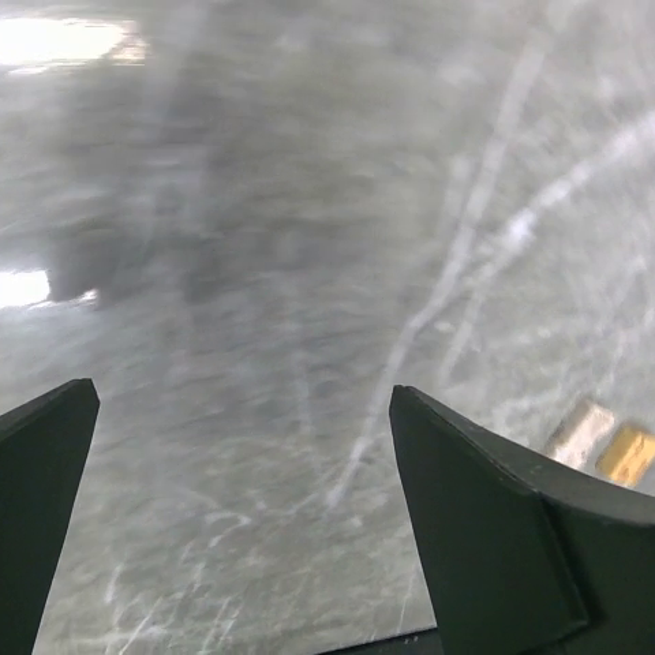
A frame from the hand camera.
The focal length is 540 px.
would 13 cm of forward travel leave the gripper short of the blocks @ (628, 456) No.
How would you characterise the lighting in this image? Bright, with glaring reflections at the left
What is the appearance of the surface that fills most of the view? Glossy grey with whitish streaks
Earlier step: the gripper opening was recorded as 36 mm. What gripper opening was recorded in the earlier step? 36 mm
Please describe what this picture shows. Two dark gripper fingers extend over a shiny grey, white-streaked surface, with a pale block-like object and a yellowish one partly visible near the right edge.
